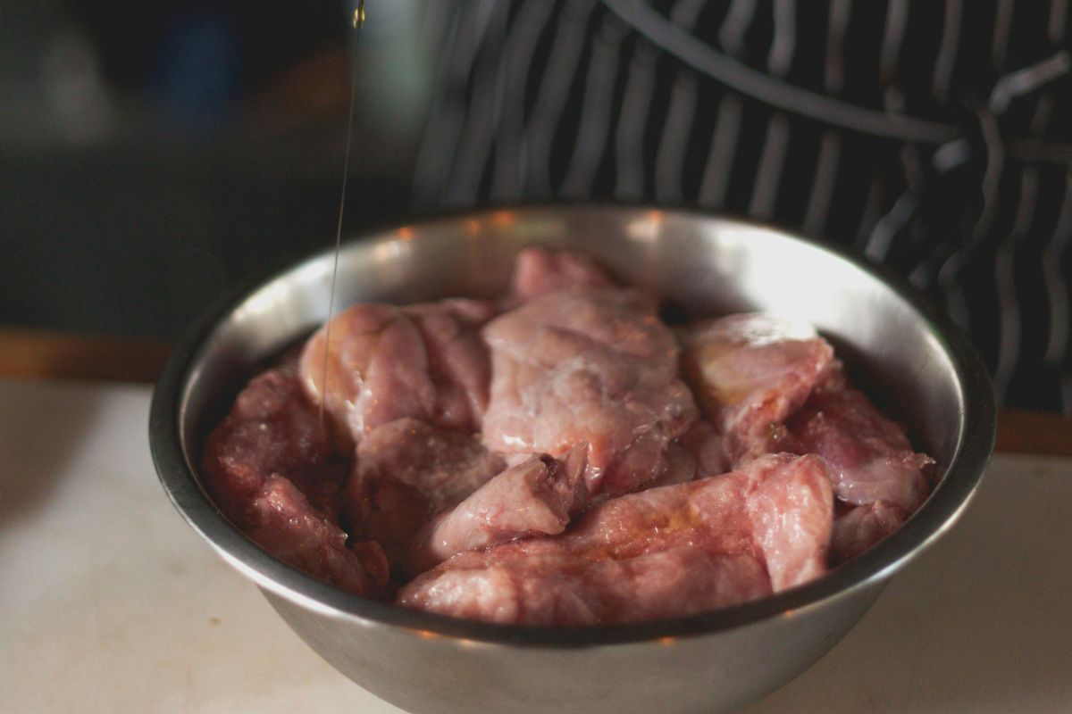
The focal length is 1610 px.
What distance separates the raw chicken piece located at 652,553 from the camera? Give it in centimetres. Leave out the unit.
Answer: 52.5
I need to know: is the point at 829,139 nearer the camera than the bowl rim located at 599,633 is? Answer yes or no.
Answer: no
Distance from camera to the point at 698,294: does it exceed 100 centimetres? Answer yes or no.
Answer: no
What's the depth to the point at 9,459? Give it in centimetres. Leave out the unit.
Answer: 68.9
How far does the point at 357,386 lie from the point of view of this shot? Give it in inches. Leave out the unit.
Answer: 24.3
